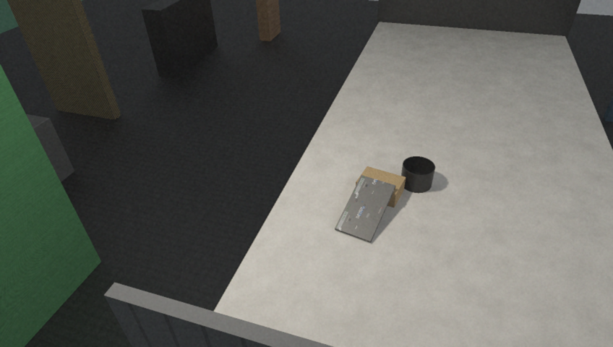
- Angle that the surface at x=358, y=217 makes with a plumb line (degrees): 72
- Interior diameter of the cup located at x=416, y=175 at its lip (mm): 76
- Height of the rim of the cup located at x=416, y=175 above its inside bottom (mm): 51
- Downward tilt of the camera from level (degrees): 38
